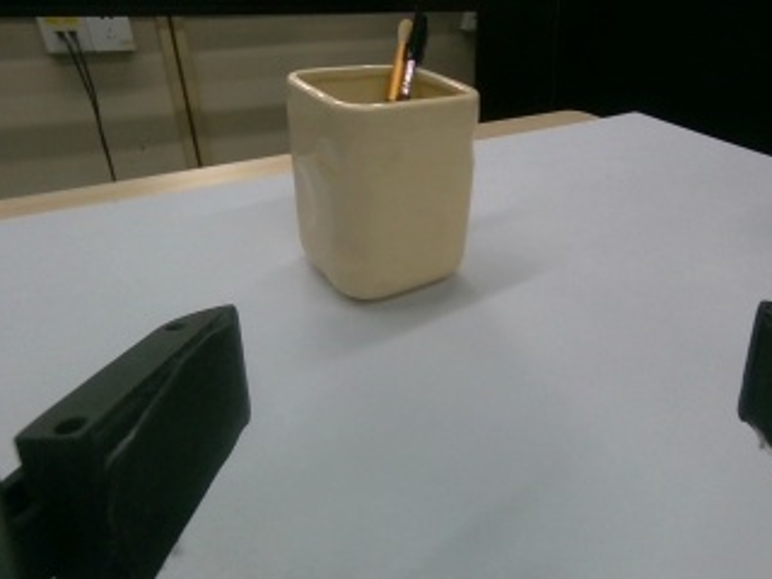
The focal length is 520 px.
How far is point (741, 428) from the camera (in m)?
0.230
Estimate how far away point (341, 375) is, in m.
0.244
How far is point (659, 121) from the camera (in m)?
0.640
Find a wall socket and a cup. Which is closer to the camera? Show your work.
Wall socket: pixel (104, 30), depth ≈ 114.8 cm
Cup: pixel (382, 153), depth ≈ 24.0 cm
Comparison: 24.0 < 114.8
Closer: cup
